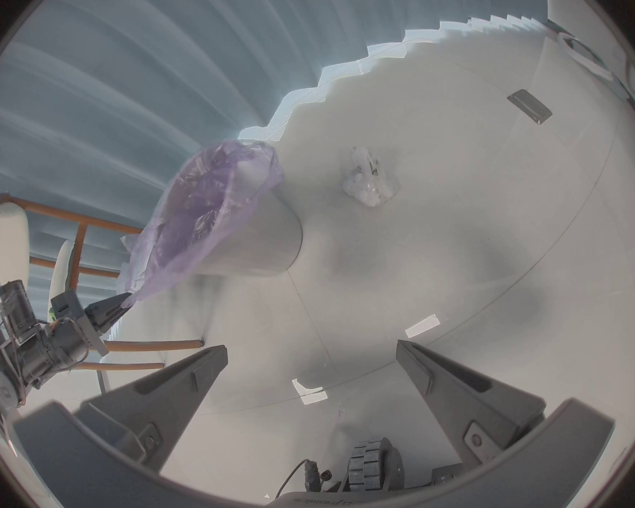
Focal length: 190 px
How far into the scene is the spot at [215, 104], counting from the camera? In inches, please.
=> 18.1
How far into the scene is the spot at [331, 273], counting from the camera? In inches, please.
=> 15.3
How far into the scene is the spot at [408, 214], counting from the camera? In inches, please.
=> 13.5
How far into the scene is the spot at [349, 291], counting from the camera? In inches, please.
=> 14.3
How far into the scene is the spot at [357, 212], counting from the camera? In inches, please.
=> 15.3
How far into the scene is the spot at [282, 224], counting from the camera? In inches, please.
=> 13.6
